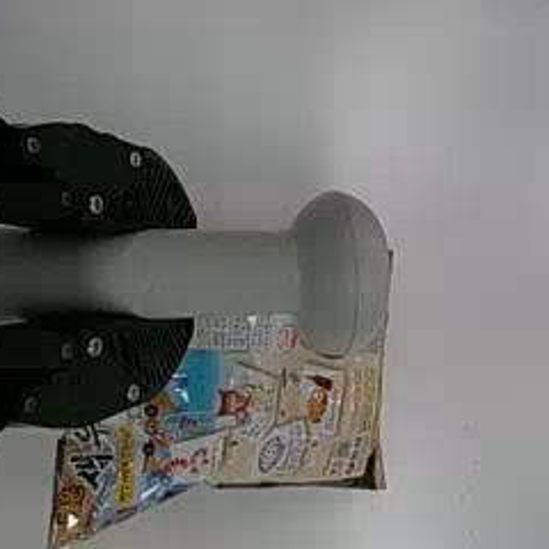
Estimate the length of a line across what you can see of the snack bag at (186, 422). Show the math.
Real size ≈ 18.6 cm
Opposite edges: (58, 446), (380, 387)
Apparent size = sqrt((380 - 58)^2 + (446 - 387)^2) = 327 px
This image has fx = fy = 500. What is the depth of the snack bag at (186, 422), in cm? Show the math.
Depth = focal length * real size / apparent size = 500 * 18.6 / 327 = 28.4 cm
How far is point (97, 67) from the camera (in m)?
0.300
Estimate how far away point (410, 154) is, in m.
0.444
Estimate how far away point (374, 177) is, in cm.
41.8
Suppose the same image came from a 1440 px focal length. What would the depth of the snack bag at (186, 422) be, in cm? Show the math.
Depth = focal length * real size / apparent size = 1440 * 18.6 / 327 = 81.9 cm
